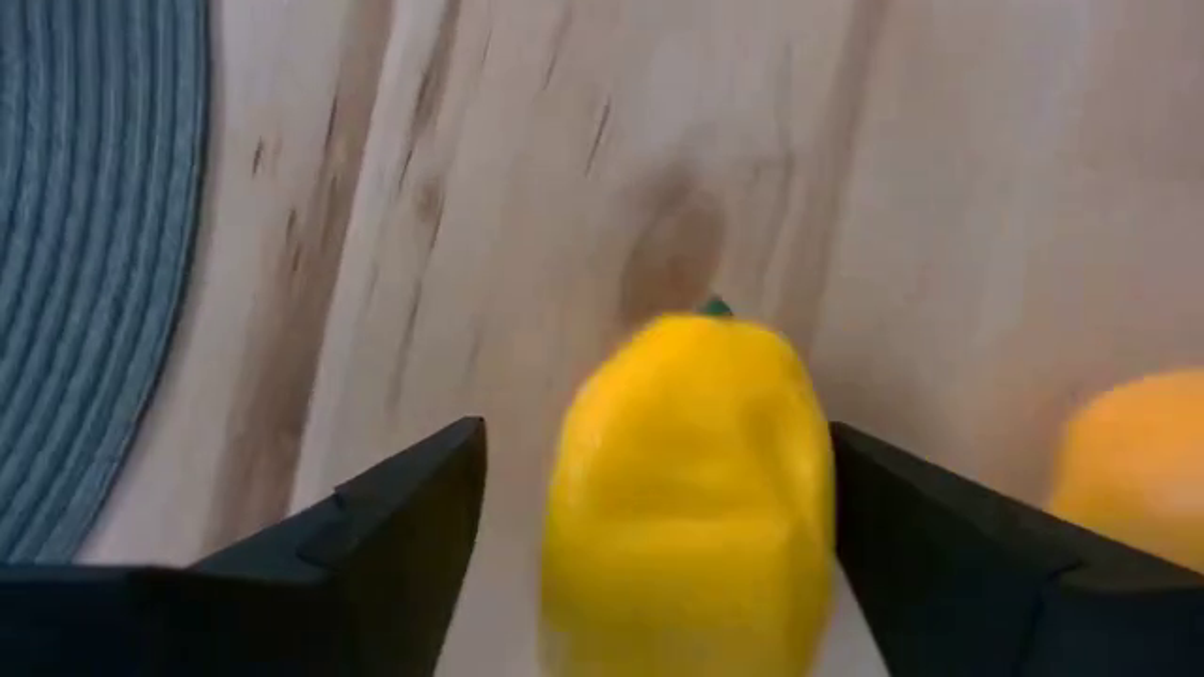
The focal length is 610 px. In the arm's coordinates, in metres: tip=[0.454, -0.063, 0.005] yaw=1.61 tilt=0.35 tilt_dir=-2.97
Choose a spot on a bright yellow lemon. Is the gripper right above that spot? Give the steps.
Bright yellow lemon: pixel (691, 493)
Going straight down, the gripper lands at: (662, 450)
Gap right in the picture ≈ 0.003 m
Gap up in the picture ≈ -0.003 m
Picture right, in the arm's axes = (cos(yaw), sin(yaw)) = (cos(1.61), sin(1.61)) = (-0.039, 0.999)
Picture up, in the arm's axes = (-sin(yaw), cos(yaw)) = (-0.999, -0.039)
Move = gap right × picture right + gap up × picture up = 0.003 × (-0.039, 0.999) + (-0.003) × (-0.999, -0.039) = (0.003, 0.003) m
Target = tip + move = (0.454, -0.063) + (0.003, 0.003) = (0.457, -0.060) m
Length of the move = √(0.003² + 0.003²) = 0.004 m
Lined up (within 0.02 m)? 0.004 < 0.02, so yes
